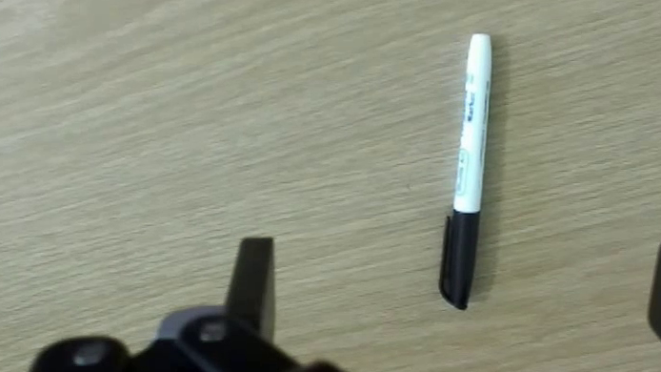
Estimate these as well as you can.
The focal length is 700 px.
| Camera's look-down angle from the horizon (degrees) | 75 |
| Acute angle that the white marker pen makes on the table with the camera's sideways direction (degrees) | 85 |
